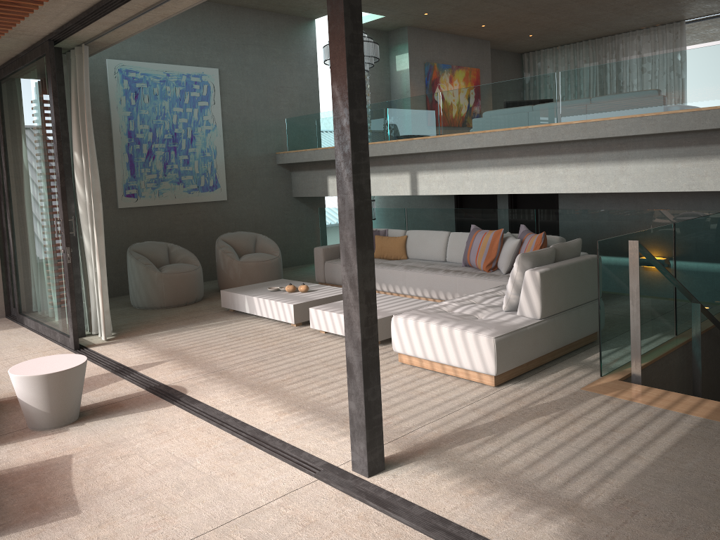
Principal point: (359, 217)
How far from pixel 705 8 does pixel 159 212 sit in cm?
1048

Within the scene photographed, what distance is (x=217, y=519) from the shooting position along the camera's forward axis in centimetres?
286

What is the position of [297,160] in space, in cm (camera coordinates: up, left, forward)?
(93, 102, 1005)

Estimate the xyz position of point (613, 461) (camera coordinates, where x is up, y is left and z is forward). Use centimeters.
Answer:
(-125, -130, 318)

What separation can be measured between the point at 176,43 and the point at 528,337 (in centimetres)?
706

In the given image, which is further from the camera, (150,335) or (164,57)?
(164,57)

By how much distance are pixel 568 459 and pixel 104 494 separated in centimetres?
238

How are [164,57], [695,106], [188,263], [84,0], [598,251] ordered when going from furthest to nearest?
[164,57] → [188,263] → [695,106] → [84,0] → [598,251]

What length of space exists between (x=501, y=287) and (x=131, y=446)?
3510mm

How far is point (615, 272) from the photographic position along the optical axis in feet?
14.9

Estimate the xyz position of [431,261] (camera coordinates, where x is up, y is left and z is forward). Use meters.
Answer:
(-0.55, -0.89, 7.78)

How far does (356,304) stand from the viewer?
309cm

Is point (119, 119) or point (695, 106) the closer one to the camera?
point (695, 106)

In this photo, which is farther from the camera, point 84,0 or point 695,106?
point 695,106

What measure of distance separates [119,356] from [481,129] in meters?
4.79

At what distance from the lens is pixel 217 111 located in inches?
381

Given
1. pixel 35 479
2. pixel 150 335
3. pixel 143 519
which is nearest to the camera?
pixel 143 519

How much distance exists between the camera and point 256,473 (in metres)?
3.29

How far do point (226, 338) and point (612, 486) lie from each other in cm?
401

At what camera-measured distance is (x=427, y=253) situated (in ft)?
25.8

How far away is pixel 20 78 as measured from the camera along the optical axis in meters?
6.49

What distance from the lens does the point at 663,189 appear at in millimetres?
6183

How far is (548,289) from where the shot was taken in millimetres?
4686
